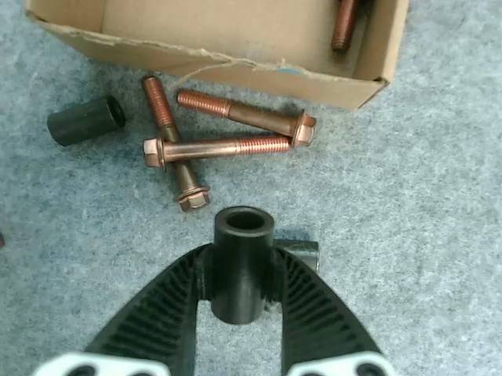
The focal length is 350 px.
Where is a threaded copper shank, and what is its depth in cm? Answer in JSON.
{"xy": [343, 23], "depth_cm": 18.6}
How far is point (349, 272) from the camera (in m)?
0.195
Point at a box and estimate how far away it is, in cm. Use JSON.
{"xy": [234, 70], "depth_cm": 16.1}
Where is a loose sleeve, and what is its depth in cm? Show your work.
Position in the image: (85, 120)
Edge pixels: (80, 104), (91, 138)
Span in pixels = sqrt((91 - 80)**2 + (138 - 104)**2) = 36 px
True span ~ 1.8 cm
Distance from the camera = focal length * true span / span in pixels = 350 * 1.8 / 36 = 17.5 cm
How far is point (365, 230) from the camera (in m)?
0.195
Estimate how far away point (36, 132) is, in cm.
20.0
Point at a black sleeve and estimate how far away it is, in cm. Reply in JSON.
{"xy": [239, 283], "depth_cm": 11.0}
